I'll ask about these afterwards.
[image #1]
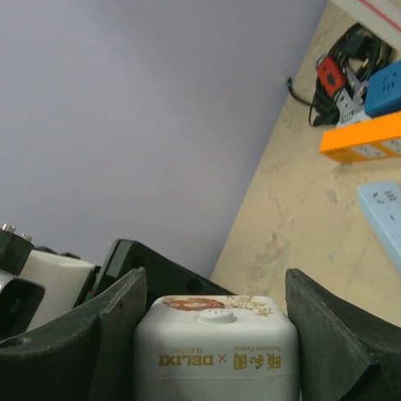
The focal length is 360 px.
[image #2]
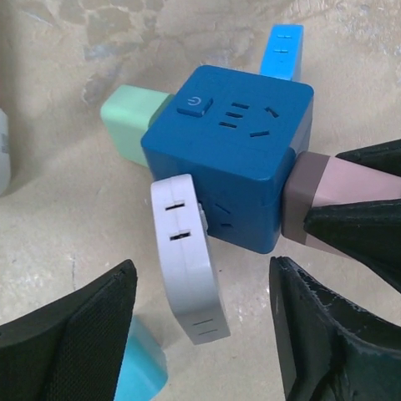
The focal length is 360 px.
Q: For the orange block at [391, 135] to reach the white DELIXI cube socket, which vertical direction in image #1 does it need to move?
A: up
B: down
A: B
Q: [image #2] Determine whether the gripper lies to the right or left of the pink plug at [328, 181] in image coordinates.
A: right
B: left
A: B
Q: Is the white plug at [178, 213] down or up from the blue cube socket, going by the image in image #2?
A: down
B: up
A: A
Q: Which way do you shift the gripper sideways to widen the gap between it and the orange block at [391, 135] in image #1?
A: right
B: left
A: B
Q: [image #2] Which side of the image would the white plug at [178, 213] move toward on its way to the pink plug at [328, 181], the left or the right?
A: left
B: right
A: B
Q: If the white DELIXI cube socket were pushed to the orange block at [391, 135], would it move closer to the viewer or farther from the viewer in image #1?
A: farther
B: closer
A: A
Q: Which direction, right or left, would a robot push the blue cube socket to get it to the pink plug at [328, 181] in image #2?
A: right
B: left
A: A
